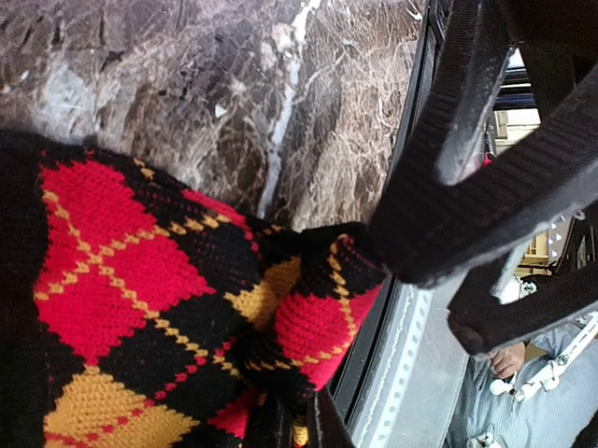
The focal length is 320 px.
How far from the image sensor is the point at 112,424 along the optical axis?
4.8 cm

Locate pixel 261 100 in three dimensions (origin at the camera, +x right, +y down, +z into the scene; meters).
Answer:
(-0.010, -0.040, 0.097)

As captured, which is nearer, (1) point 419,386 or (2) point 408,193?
(2) point 408,193

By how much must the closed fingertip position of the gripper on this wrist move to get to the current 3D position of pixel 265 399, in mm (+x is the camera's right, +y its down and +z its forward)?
(-9, -6, -14)

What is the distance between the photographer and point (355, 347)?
150mm

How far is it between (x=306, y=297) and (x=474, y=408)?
932 millimetres

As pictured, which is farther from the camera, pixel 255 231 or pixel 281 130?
pixel 281 130

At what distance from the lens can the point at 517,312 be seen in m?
0.061

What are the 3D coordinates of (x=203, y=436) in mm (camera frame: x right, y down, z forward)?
(-22, 53, 67)

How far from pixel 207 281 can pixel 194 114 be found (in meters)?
0.044

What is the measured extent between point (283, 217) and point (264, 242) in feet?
0.088

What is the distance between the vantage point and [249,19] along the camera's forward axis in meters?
0.091

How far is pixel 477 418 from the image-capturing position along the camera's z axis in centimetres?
67.2

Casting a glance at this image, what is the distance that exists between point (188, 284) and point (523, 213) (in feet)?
0.203

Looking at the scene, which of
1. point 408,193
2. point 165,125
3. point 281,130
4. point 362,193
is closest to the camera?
point 408,193

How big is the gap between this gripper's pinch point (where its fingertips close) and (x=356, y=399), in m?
0.087

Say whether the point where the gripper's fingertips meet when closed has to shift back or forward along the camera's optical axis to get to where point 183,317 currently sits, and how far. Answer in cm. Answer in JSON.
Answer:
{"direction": "back", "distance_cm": 2.6}

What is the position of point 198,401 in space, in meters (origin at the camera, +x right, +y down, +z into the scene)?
(-0.022, 0.042, 0.067)

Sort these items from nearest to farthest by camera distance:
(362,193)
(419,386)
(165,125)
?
(165,125) → (362,193) → (419,386)

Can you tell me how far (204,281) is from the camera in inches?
2.66

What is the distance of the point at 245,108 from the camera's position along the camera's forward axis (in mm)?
92

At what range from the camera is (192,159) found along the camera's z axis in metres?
0.079

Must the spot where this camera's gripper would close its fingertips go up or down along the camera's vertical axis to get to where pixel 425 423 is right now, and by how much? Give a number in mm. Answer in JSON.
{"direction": "down", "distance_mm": 169}

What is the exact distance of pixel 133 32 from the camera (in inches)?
2.45

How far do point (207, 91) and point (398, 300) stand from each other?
6.41 inches

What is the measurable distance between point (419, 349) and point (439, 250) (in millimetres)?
224

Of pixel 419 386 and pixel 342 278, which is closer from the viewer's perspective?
pixel 342 278
